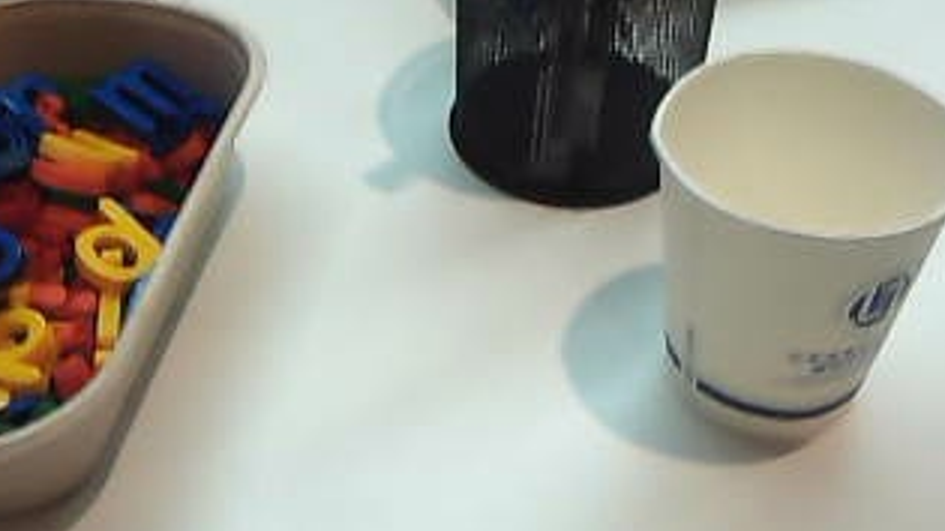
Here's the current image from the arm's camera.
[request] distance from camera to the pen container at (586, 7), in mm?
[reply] I'd say 384 mm.
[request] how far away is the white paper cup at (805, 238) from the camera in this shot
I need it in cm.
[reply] 30.0 cm or so.
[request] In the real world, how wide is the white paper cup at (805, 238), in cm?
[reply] The white paper cup at (805, 238): about 6.7 cm.
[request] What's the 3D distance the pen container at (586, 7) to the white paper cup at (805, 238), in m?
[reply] The distance is about 0.111 m.
